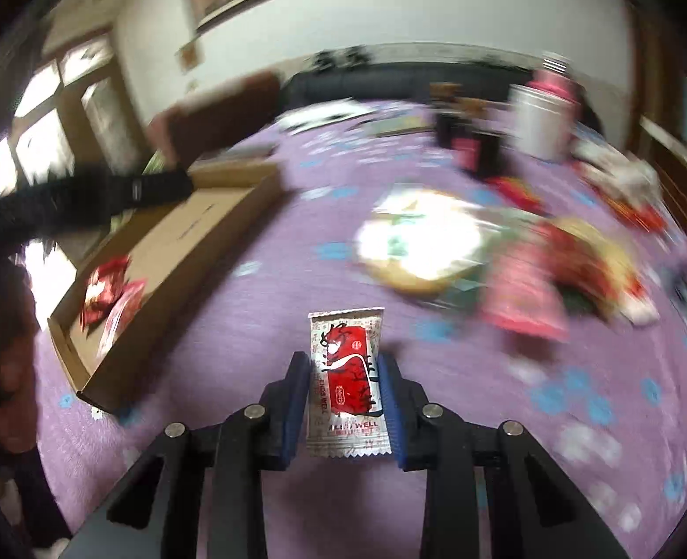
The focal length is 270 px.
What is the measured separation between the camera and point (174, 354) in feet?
0.55

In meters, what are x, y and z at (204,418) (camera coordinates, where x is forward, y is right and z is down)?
(0.131, -0.084, 0.083)

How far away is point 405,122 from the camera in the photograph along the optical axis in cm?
42.7

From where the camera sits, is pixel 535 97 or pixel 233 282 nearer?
pixel 233 282

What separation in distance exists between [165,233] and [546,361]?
0.41 m

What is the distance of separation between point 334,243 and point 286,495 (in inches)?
7.25

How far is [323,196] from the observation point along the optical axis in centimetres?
28.0

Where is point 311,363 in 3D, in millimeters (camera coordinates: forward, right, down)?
(116, -14, 37)

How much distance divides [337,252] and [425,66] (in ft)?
4.78

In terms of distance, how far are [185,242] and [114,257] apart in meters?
0.13

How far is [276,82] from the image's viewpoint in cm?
146.0

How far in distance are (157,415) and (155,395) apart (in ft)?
0.06

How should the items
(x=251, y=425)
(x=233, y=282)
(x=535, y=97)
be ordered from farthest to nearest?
(x=535, y=97), (x=233, y=282), (x=251, y=425)

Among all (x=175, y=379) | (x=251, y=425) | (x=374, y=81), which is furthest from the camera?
(x=374, y=81)

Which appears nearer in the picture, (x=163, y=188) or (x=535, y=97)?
(x=163, y=188)

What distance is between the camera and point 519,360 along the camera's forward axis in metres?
0.13

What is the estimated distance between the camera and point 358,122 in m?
0.48

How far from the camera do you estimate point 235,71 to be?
1550mm

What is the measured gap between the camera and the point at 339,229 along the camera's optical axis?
0.24 meters

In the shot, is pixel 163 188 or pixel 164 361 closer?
pixel 163 188

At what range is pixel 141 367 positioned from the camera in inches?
6.22

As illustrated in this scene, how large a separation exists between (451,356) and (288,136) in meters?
0.52

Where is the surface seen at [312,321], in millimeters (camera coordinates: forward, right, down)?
(134, -16, 21)
